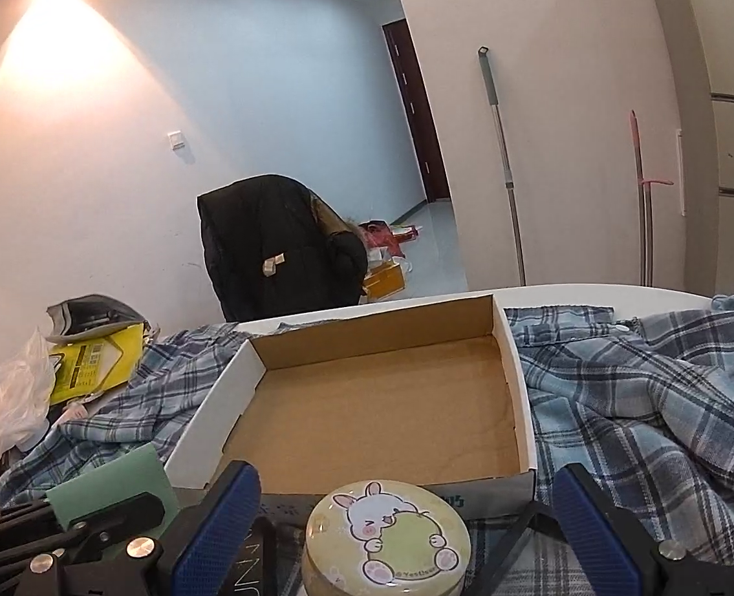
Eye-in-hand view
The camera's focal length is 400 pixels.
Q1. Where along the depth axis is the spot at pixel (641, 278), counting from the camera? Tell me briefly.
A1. Looking through the camera, the spot at pixel (641, 278) is about 43.0 in away.

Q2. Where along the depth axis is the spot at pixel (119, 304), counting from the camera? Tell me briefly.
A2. Looking through the camera, the spot at pixel (119, 304) is about 25.6 in away.

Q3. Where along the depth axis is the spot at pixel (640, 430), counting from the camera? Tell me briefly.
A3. Looking through the camera, the spot at pixel (640, 430) is about 7.0 in away.

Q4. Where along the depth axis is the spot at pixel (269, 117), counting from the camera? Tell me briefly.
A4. Looking through the camera, the spot at pixel (269, 117) is about 95.1 in away.

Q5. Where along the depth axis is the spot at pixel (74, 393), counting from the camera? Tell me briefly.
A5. Looking through the camera, the spot at pixel (74, 393) is about 18.3 in away.

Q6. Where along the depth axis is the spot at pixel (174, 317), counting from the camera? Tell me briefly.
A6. Looking through the camera, the spot at pixel (174, 317) is about 72.6 in away.

